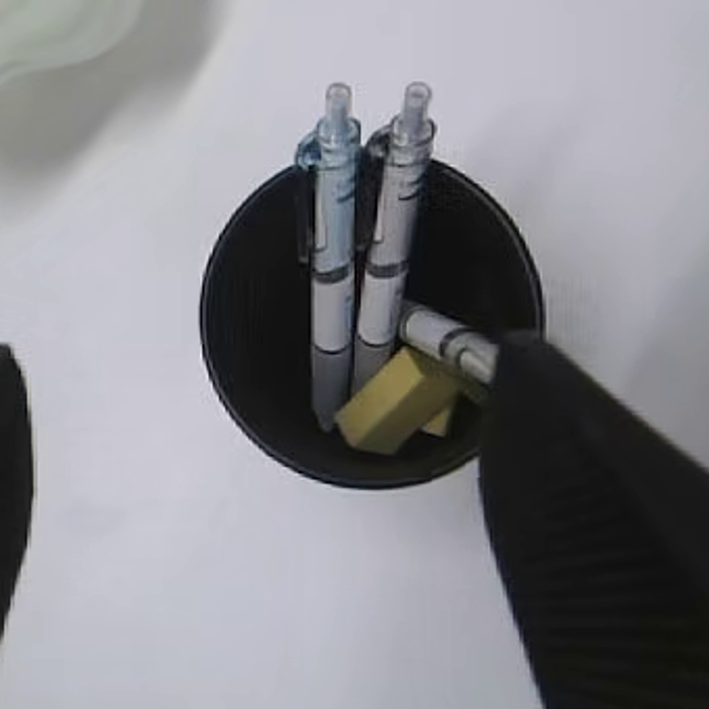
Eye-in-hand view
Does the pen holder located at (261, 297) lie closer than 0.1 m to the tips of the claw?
no
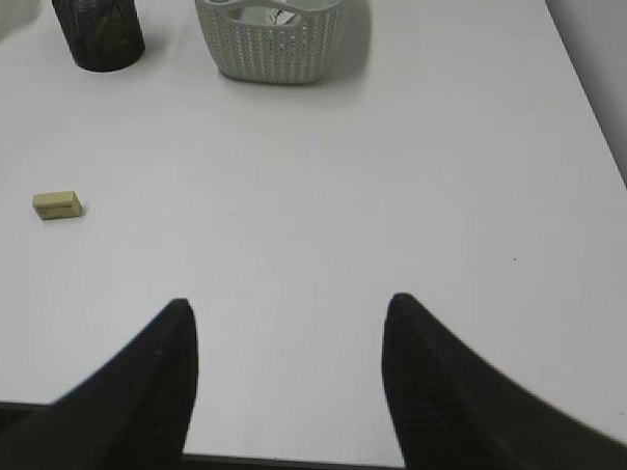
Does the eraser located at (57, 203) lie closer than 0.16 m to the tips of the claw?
no
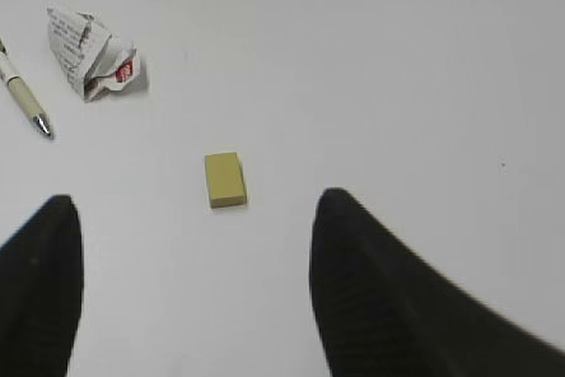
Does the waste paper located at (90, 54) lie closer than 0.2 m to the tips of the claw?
no
